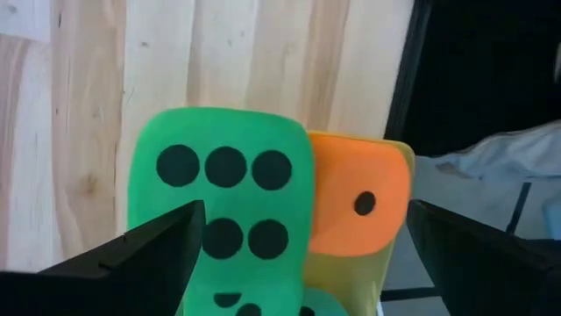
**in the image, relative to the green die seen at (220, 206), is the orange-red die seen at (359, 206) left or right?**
Right

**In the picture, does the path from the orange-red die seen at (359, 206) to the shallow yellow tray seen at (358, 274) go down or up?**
Down

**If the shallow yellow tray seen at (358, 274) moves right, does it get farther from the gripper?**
Yes

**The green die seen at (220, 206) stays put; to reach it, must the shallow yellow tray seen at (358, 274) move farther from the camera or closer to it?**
Closer

